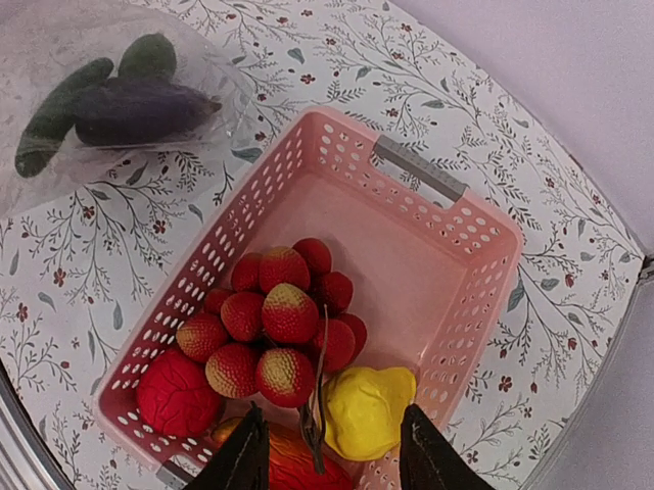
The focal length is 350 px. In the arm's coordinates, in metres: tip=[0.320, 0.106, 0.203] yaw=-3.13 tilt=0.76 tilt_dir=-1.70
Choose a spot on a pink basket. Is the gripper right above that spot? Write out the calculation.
Pink basket: pixel (430, 267)
Spot straight below the gripper: (310, 387)
Offset right in the image ≈ 0.121 m
Offset up in the image ≈ 0.095 m
Image right, in the arm's axes = (cos(yaw), sin(yaw)) = (cos(-3.13), sin(-3.13)) = (-1.000, -0.012)
Image up, in the arm's axes = (-sin(yaw), cos(yaw)) = (0.012, -1.000)
Move = offset right × image right + offset up × image up = 0.121 × (-1.000, -0.012) + 0.095 × (0.012, -1.000) = (-0.120, -0.096) m
Goal = tip + move = (0.320, 0.106) + (-0.120, -0.096) = (0.200, 0.010) m
Distance to move = √((-0.120)² + (-0.096)²) = 0.154 m
Lined up (within 0.02 m)? 0.154 ≥ 0.02, so no
